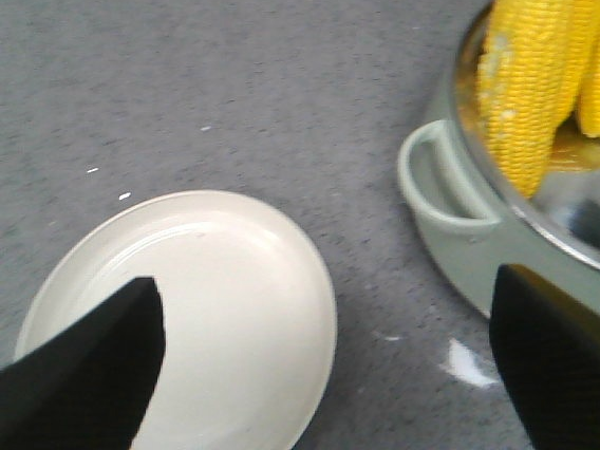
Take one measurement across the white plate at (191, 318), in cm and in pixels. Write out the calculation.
Physical size ~ 19.3 cm
Endpoints: (86, 236), (313, 413)
Size in the image = sqrt((313 - 86)**2 + (413 - 236)**2) = 288 px
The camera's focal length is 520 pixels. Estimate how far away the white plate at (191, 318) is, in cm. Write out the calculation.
Depth = focal length * physical size / size in the image = 520 * 19.3 / 288 = 34.8 cm
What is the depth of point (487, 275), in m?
0.321
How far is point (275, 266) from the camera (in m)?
0.374
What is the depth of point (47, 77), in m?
0.477
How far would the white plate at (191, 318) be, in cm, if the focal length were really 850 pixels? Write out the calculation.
Depth = focal length * physical size / size in the image = 850 * 19.3 / 288 = 57.0 cm
